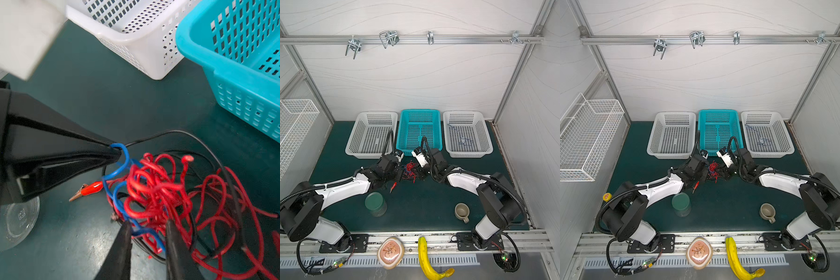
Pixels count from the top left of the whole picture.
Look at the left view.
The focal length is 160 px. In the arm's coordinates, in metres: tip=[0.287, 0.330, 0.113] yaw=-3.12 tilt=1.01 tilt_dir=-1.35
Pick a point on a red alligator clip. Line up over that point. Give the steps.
Red alligator clip: pixel (88, 190)
Spot straight below the gripper: (153, 229)
Gap right in the image ≈ -0.111 m
Gap up in the image ≈ 0.046 m
Image right, in the arm's axes = (cos(yaw), sin(yaw)) = (cos(-3.12), sin(-3.12)) = (-1.000, -0.022)
Image up, in the arm's axes = (-sin(yaw), cos(yaw)) = (0.022, -1.000)
Move = gap right · image right + gap up · image up = -0.111 · (-1.000, -0.022) + 0.046 · (0.022, -1.000) = (0.112, -0.044) m
New position = tip + move = (0.287, 0.330) + (0.112, -0.044) = (0.399, 0.286) m
Distance to move = √(0.112² + (-0.044)²) = 0.120 m
Lined up already (within 0.02 m)? 0.120 ≥ 0.02, so no
